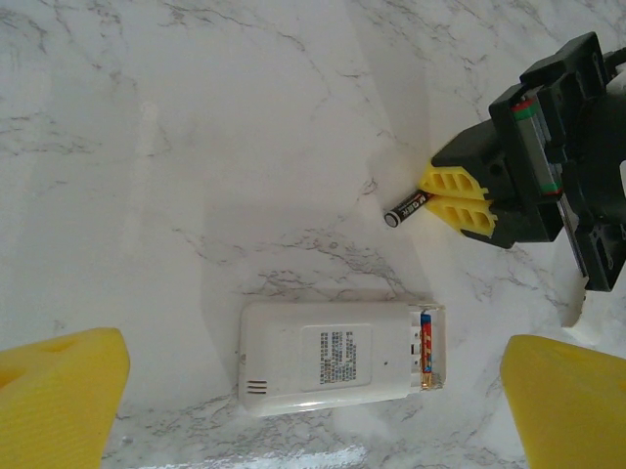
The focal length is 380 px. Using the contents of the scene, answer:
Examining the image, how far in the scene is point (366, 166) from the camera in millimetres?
236

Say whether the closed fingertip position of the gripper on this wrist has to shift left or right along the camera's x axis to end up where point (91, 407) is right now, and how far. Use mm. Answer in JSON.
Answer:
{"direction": "left", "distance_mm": 49}

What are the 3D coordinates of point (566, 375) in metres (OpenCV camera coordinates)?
(0.049, 0.027, 0.072)

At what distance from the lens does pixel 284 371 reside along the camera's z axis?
182 millimetres

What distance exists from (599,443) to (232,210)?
0.167 m

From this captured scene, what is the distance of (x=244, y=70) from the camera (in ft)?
0.684

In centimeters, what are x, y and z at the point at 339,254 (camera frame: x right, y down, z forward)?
(1.6, 1.3, 22.2)

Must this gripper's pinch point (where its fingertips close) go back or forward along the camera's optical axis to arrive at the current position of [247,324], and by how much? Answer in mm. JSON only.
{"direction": "forward", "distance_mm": 93}

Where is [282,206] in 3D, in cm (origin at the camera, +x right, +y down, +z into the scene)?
(-1.6, -1.4, 21.0)

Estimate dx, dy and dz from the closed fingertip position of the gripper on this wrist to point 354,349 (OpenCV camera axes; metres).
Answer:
(0.021, 0.031, 0.104)

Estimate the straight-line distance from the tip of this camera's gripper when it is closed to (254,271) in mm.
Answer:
109

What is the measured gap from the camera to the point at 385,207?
23.9 centimetres

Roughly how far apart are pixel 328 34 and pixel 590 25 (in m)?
0.296

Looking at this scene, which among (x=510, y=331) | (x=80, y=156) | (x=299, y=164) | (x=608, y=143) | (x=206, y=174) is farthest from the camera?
(x=510, y=331)

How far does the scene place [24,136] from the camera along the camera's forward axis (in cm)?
16.3

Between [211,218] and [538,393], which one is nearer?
[538,393]

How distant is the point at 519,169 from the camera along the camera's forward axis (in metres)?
0.165

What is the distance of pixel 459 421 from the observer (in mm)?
246

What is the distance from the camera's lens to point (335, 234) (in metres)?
0.222

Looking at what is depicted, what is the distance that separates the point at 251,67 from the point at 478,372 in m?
0.241

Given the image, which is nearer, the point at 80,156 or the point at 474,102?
the point at 80,156

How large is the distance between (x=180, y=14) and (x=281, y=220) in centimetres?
11.9

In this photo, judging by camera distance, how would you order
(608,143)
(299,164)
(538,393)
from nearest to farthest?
(538,393)
(608,143)
(299,164)

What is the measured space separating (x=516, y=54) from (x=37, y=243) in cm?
35.5

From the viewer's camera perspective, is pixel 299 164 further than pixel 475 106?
No

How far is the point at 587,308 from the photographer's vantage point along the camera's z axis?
0.986 feet

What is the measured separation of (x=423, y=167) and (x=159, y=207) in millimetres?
167
